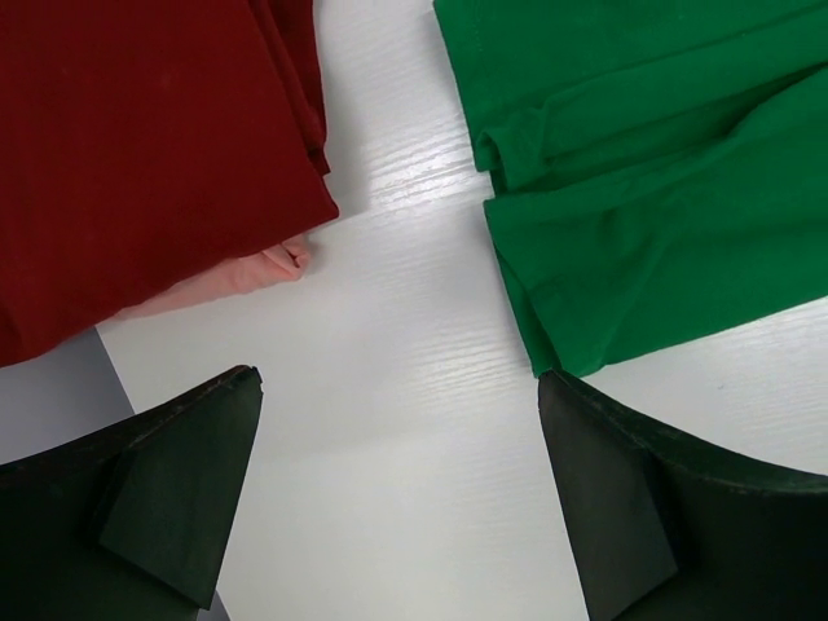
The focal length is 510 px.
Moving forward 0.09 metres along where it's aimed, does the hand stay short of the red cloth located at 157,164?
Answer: yes
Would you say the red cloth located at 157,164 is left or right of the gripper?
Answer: left
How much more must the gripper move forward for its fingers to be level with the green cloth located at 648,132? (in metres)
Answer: Close to 0.135 metres.
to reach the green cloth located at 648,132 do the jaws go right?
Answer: yes
